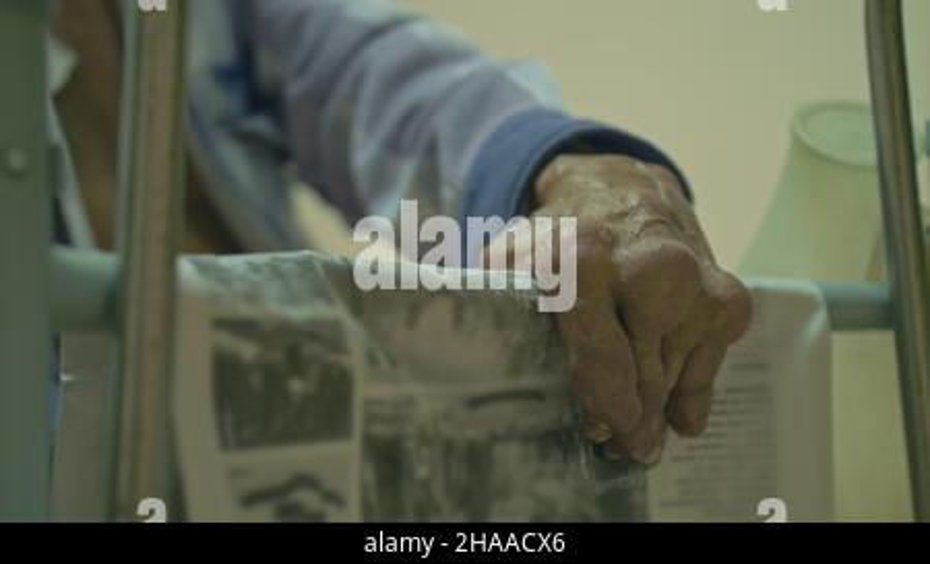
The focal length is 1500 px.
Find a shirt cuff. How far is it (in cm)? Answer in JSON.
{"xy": [534, 153], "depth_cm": 83.3}
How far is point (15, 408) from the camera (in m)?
0.544
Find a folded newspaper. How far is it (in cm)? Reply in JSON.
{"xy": [459, 408], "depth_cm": 63.3}
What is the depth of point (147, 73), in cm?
56.0
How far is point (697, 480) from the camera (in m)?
0.692
